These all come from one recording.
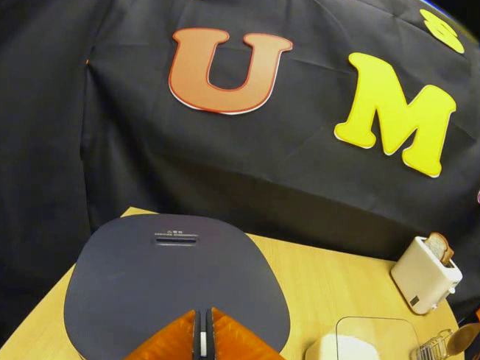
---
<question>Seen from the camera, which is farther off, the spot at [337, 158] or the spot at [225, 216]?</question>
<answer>spot at [225, 216]</answer>
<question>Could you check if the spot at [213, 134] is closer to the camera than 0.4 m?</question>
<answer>No</answer>
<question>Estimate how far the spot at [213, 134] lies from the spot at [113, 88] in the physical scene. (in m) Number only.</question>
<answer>0.335</answer>
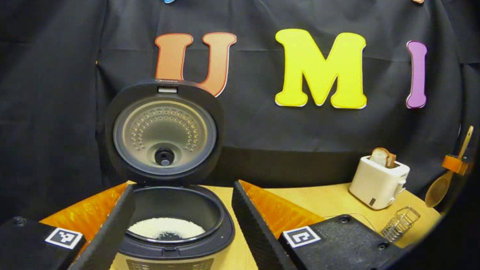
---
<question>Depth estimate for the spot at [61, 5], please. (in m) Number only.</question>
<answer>0.402</answer>
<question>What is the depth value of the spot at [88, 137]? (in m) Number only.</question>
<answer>0.677</answer>
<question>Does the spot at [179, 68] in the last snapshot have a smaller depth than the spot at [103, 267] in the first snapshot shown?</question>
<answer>No</answer>
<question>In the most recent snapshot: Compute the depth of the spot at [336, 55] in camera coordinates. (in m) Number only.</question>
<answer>0.600</answer>
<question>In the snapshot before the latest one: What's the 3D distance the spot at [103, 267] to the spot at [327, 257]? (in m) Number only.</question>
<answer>0.597</answer>
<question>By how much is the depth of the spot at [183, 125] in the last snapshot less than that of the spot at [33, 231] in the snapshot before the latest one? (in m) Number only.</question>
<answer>0.146</answer>
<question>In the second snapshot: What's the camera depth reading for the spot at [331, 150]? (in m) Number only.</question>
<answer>0.688</answer>
